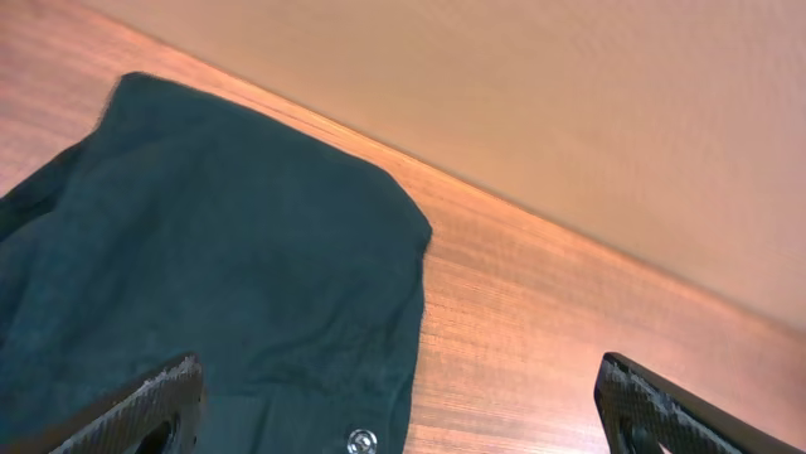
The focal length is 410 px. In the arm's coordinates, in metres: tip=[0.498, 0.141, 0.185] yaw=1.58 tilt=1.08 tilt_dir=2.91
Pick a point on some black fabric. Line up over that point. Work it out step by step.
Black fabric: pixel (210, 238)
Where the gripper would land: (272, 440)
Gap right in the picture ≈ -0.059 m
Gap up in the picture ≈ 0.106 m
Picture right, in the arm's axes = (cos(yaw), sin(yaw)) = (cos(1.58), sin(1.58)) = (-0.009, 1.000)
Picture up, in the arm's axes = (-sin(yaw), cos(yaw)) = (-1.000, -0.009)
Move = gap right · picture right + gap up · picture up = -0.059 · (-0.009, 1.000) + 0.106 · (-1.000, -0.009) = (-0.105, -0.060) m
Goal = tip + move = (0.498, 0.141) + (-0.105, -0.060) = (0.393, 0.081) m
Length of the move = √((-0.105)² + (-0.060)²) = 0.121 m
Lined up before the move (within 0.02 m)? 0.121 ≥ 0.02, so no
